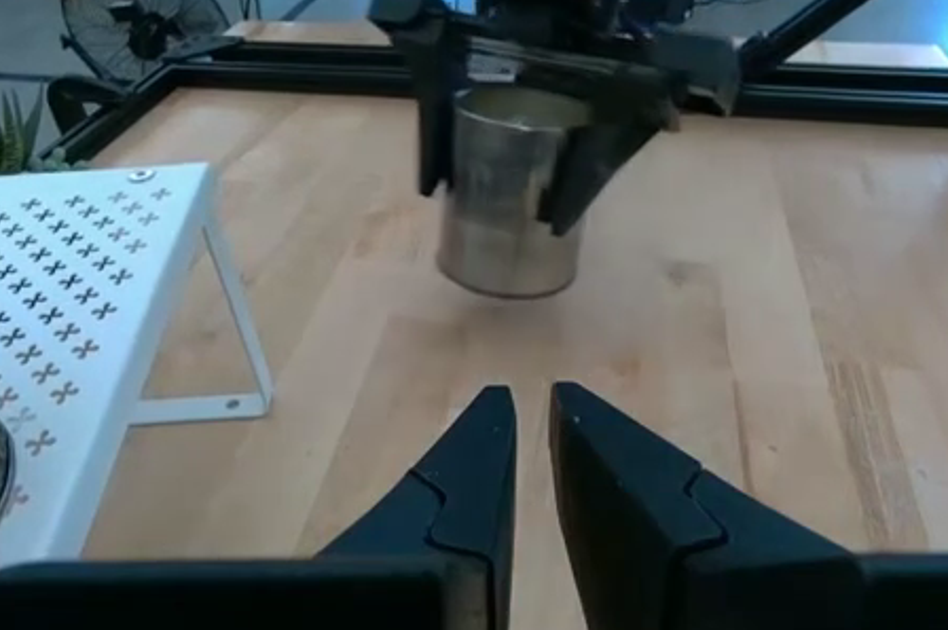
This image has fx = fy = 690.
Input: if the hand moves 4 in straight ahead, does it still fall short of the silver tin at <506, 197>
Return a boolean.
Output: True
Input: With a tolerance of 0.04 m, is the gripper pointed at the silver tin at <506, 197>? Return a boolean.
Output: True
